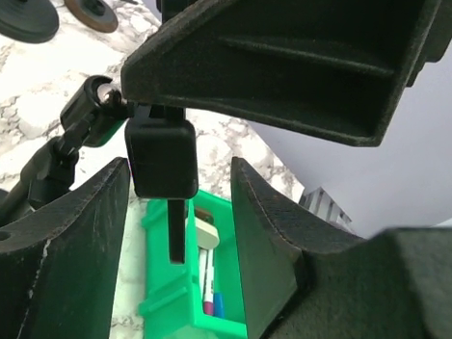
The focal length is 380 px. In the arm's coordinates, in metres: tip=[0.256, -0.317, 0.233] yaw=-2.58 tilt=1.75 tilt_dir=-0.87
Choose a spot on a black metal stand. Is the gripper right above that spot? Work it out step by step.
Black metal stand: at (8, 3)
Spot straight below the gripper: left of the image
Gap right in the image ≈ -0.135 m (as if seen from straight overhead; perspective puts the point's pixel right of the landing spot)
Gap up in the image ≈ 0.340 m
Image right, in the arm's axes = (cos(yaw), sin(yaw)) = (cos(-2.58), sin(-2.58)) = (-0.846, -0.533)
Image up, in the arm's axes = (-sin(yaw), cos(yaw)) = (0.533, -0.846)
Move = gap right * image right + gap up * image up = -0.135 * (-0.846, -0.533) + 0.340 * (0.533, -0.846) = (0.295, -0.216) m
New position = tip + move = (0.256, -0.317) + (0.295, -0.216) = (0.551, -0.533) m
Distance to move = sqrt(0.295^2 + (-0.216)^2) = 0.366 m
Lined up (within 0.02 m)? 0.366 >= 0.02, so no
